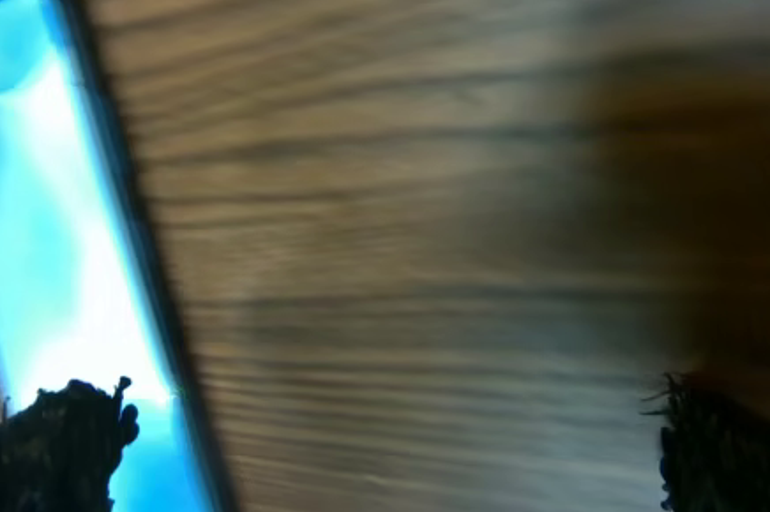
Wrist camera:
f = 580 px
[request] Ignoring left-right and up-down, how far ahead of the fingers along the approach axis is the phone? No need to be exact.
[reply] About 7 cm.
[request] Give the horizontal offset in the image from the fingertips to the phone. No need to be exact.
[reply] Left: 10 cm.
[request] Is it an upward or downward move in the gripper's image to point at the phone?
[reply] Up.
